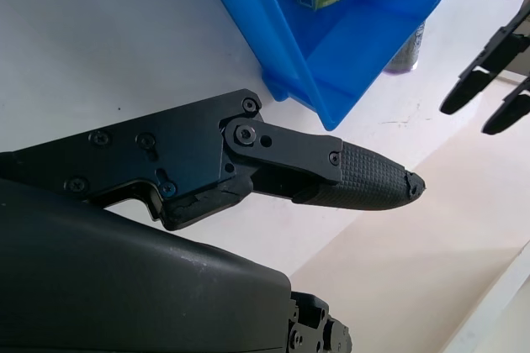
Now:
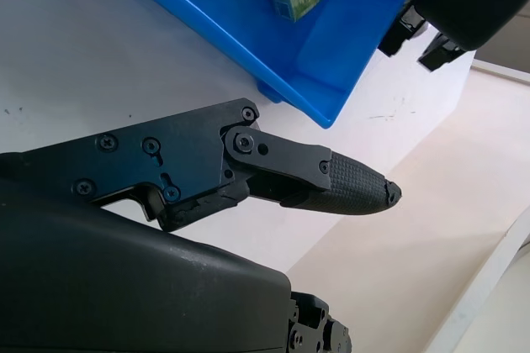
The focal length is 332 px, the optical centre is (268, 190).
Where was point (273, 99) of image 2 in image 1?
[279, 99]
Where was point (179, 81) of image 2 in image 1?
[179, 77]
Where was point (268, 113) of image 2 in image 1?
[274, 114]
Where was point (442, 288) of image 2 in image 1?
[451, 303]
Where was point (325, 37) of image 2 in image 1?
[337, 37]
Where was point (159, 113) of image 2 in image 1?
[156, 108]
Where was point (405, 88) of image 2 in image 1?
[420, 94]
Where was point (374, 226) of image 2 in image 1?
[383, 235]
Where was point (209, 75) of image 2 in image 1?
[211, 71]
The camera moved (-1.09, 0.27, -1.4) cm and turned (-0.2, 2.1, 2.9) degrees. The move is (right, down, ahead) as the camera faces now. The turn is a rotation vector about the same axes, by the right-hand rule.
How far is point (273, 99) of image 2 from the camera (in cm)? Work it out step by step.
Same point in image 1: (279, 99)
Lens distortion: small
With the camera's turn undone = (279, 99) rotated by (0.2, -2.1, -2.9) degrees = (262, 98)
Disparity in x = 262 - 273 = -11 px
Pixels from centre = 262 - 268 = -6 px
Depth = (focal length · move right - pixels from centre · move ahead) / disparity = (332 · (-1.09) - (-6) · (-1.4)) / (-11) = (-361.88 - 8.4) / (-11) = -370.28 / (-11) = 33.7 cm
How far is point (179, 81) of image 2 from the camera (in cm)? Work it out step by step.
Same point in image 1: (179, 77)
Lens distortion: small
With the camera's turn undone = (179, 77) rotated by (0.2, -2.1, -2.9) degrees = (160, 79)
Disparity in x = 160 - 179 = -19 px
Pixels from centre = 160 - 268 = -108 px
Depth = (focal length · move right - pixels from centre · move ahead) / disparity = (332 · (-1.09) - (-108) · (-1.4)) / (-19) = (-361.88 - 151.2) / (-19) = -513.08 / (-19) = 27.0 cm
